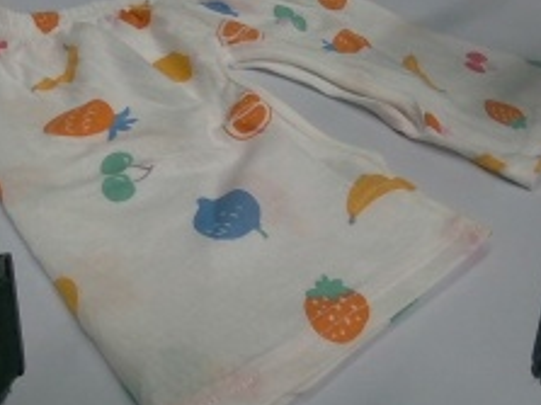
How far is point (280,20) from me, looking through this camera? 379 millimetres
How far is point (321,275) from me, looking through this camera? 202 millimetres
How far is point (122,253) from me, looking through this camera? 194 millimetres
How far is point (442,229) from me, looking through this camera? 232 millimetres
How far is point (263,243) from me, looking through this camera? 209 millimetres
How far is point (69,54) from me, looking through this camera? 291 millimetres
